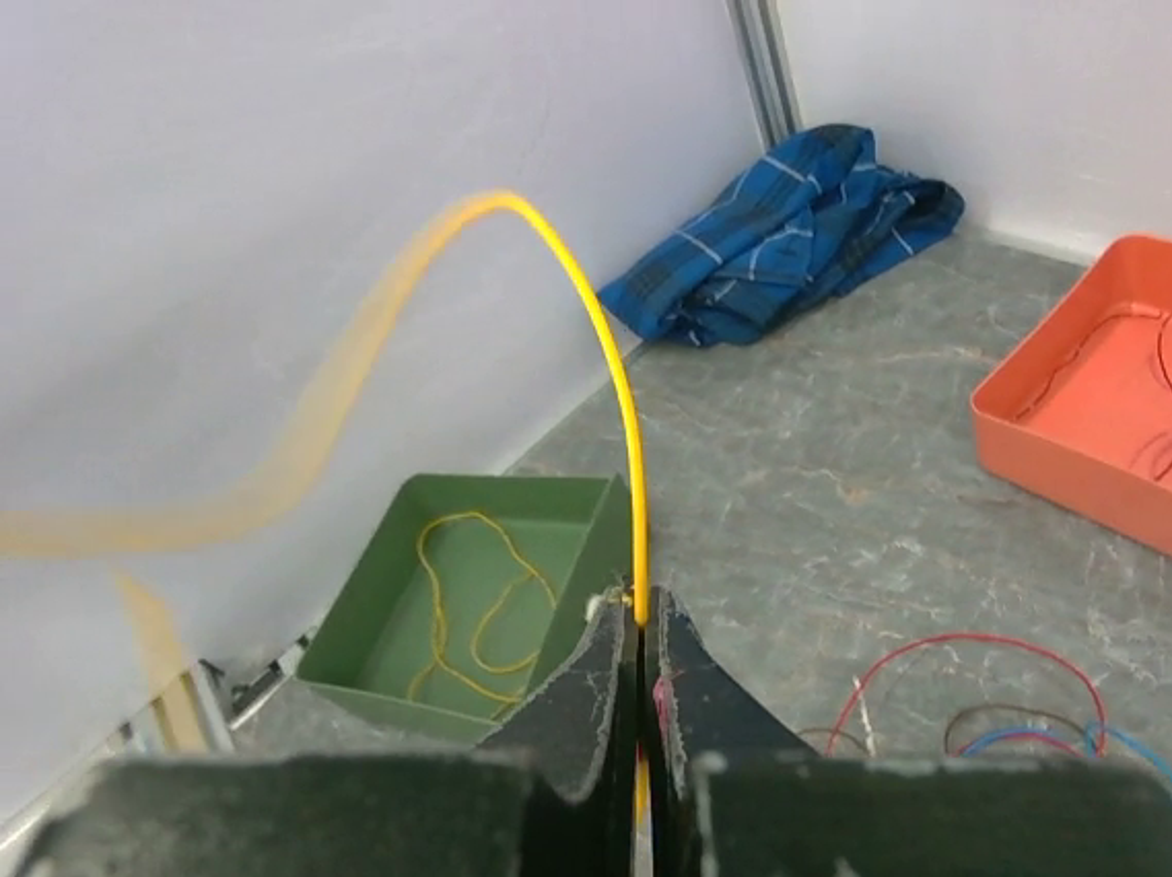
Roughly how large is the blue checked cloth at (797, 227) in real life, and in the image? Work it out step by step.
True span ≈ 25.9 cm
Endpoints: (627, 325), (895, 171)
Span in pixels = sqrt((895 - 627)^2 + (325 - 171)^2) = 309 px
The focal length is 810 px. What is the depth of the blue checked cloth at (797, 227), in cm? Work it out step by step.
Depth = focal length * true span / span in pixels = 810 * 25.9 / 309 = 67.9 cm
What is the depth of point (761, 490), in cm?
58.3
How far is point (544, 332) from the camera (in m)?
0.745
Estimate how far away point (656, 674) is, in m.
0.102
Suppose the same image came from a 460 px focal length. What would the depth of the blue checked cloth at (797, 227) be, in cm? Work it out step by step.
Depth = focal length * true span / span in pixels = 460 * 25.9 / 309 = 38.6 cm
